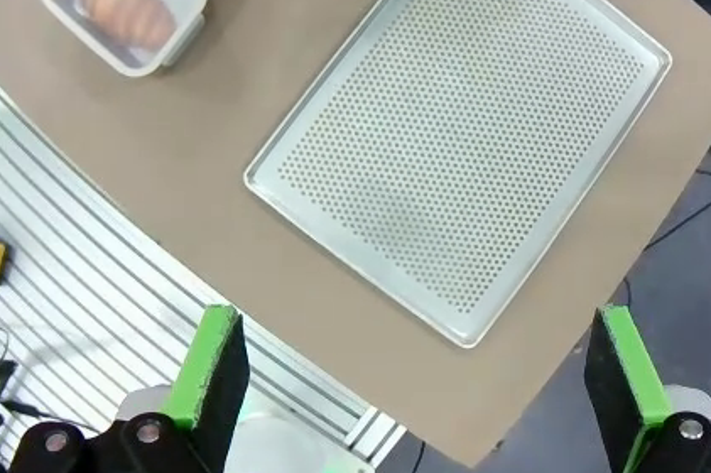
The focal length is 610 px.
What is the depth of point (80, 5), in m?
0.635
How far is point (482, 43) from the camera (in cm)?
66.1
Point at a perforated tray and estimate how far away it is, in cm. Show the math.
Pixel: (463, 117)
Endpoints: (349, 36), (576, 207)
Apparent size = √((576 − 349)² + (207 − 36)²) = 284 px
Real size ≈ 30.8 cm
Distance = focal length × real size / apparent size = 610 × 30.8 / 284 = 66.2 cm
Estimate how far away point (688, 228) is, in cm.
155.1
